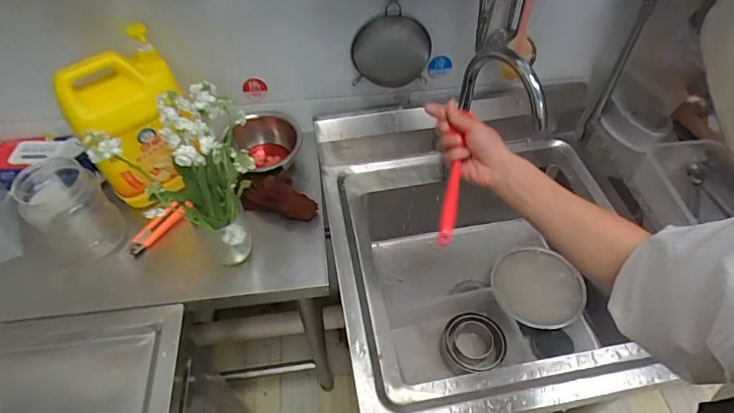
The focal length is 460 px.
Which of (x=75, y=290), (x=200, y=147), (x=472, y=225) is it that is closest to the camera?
(x=200, y=147)

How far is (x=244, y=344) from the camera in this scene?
58.85 inches

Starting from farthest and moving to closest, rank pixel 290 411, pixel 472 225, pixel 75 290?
pixel 290 411
pixel 472 225
pixel 75 290

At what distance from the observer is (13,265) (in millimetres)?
814

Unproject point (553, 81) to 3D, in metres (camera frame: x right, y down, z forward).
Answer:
(0.411, -0.276, 1.007)

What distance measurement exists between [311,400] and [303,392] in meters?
0.03

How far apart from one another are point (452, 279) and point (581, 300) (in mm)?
263

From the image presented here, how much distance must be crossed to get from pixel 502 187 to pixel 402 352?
512 mm

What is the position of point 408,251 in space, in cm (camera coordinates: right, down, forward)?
(9.7, 10.5, 107.0)

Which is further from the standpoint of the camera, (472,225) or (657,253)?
(472,225)

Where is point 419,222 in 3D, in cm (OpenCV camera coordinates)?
(12.2, 3.8, 106.3)

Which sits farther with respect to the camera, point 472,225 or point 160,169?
point 472,225

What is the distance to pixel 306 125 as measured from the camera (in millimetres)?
997

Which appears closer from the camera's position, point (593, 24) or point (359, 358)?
point (359, 358)

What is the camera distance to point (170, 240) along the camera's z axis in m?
0.86

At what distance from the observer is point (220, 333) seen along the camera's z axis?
4.791 ft

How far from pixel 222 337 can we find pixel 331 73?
3.053 feet

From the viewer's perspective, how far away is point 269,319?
1.48m

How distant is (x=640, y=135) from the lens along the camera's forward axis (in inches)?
41.38

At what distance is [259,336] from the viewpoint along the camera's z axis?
1494 mm

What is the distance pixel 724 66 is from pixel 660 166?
33.5cm

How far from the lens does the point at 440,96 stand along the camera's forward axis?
101.4 centimetres

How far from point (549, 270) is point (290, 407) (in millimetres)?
883
